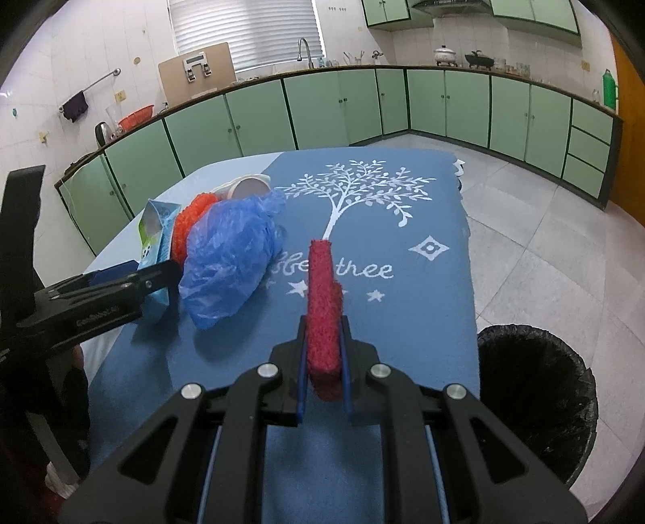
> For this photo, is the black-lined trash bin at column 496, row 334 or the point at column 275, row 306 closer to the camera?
The nearer one is the point at column 275, row 306.
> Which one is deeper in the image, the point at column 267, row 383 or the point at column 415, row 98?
The point at column 415, row 98, it's more distant.
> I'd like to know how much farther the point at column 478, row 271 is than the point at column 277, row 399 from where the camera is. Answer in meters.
Just about 0.74 m.
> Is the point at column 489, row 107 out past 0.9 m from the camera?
Yes
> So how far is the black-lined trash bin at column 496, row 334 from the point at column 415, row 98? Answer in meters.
The distance is about 2.54 m.
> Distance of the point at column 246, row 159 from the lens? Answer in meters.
Maybe 0.50 m.
